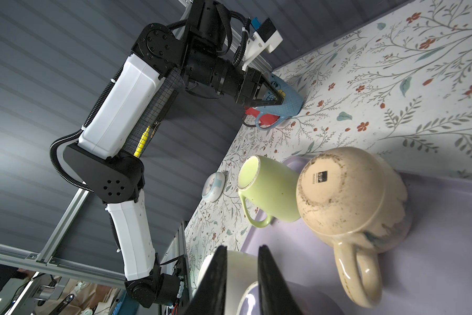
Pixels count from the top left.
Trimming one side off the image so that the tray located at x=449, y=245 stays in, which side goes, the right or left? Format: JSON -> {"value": "left"}
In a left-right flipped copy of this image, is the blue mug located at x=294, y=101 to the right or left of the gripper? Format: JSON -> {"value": "left"}
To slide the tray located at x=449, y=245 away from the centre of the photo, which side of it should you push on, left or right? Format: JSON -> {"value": "left"}
